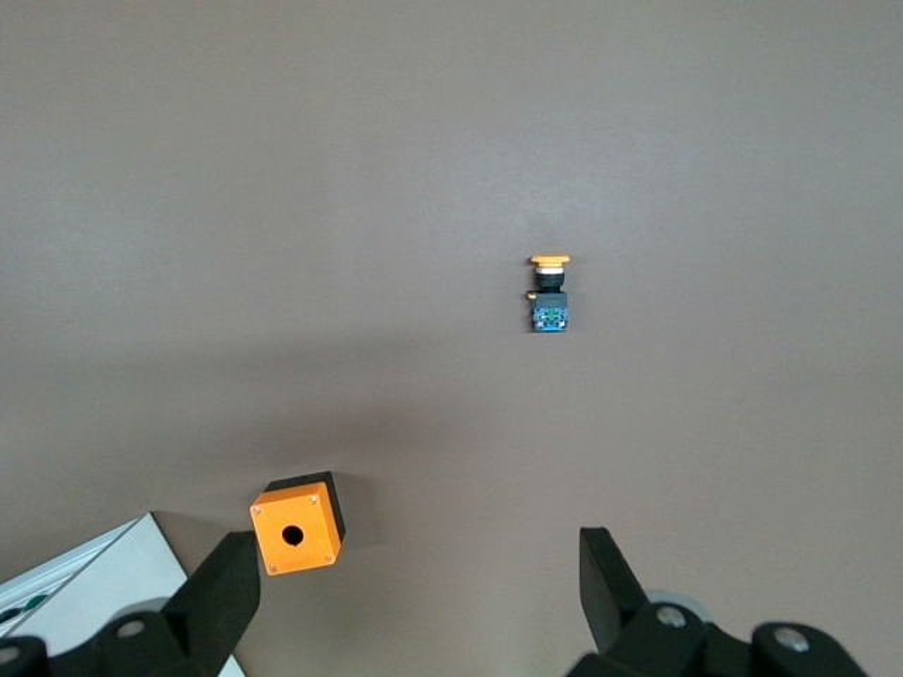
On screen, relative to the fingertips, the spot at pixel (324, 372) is higher.
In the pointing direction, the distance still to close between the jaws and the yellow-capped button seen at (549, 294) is 39.4 cm.
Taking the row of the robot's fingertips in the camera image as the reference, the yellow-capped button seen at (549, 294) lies above it.
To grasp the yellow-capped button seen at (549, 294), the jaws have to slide right.
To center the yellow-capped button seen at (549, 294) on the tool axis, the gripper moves 11.0 cm right and 6.1 cm up.
